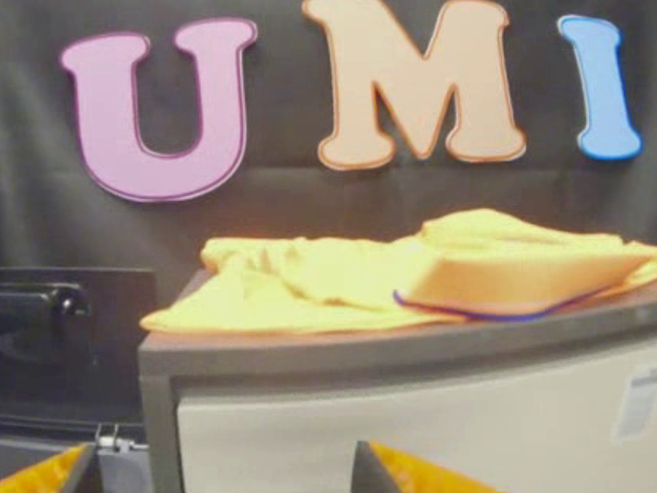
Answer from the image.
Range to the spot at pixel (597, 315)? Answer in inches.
8.7 inches.
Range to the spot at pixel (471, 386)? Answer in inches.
8.7 inches.
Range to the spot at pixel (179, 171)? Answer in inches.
28.2 inches.
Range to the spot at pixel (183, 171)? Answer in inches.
28.2 inches.
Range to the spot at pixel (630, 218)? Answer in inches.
31.7 inches.
